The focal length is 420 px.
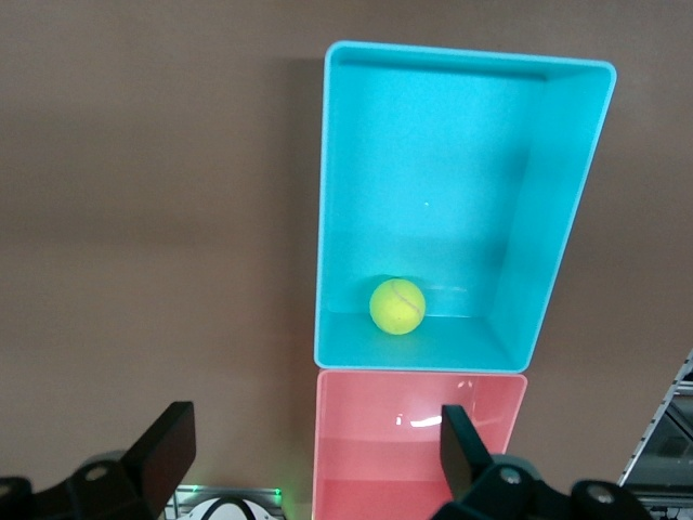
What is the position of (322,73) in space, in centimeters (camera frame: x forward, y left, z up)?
(41.7, 2.7, 18.8)

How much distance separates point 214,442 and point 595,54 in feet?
2.28

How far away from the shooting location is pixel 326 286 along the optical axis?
1.730ft

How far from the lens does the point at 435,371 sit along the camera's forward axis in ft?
1.55

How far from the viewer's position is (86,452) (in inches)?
24.93

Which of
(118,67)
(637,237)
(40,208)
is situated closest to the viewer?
(118,67)

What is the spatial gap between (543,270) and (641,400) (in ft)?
1.22

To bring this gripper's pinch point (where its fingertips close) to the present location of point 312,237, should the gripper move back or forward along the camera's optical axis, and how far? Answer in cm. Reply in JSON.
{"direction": "forward", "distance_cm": 33.2}

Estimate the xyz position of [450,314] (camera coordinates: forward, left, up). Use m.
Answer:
(0.555, -0.135, -0.070)

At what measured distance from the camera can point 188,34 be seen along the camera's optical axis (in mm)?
398

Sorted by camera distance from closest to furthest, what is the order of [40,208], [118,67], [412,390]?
[118,67]
[40,208]
[412,390]

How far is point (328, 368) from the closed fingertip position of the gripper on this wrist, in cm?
30.7

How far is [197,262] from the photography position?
0.50 metres

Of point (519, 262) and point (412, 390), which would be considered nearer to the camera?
point (519, 262)

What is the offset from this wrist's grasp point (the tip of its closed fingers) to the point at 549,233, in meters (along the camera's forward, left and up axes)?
(0.258, -0.213, 0.088)

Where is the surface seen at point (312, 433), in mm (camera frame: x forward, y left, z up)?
(634, 56, -261)

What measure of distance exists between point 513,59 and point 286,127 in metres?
0.23

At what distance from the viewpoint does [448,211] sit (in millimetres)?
491

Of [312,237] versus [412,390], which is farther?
[412,390]

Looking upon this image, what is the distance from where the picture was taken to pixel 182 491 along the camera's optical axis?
2.231 feet

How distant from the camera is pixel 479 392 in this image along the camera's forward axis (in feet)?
1.96

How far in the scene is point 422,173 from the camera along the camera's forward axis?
0.47 meters

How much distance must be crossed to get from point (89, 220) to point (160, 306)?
0.426 ft

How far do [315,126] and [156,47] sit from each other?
0.554ft

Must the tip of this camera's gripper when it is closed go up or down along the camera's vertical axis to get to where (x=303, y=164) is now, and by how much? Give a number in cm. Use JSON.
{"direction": "up", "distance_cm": 16.6}

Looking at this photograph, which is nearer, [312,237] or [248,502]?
[312,237]

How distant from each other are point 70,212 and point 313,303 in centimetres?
29.7
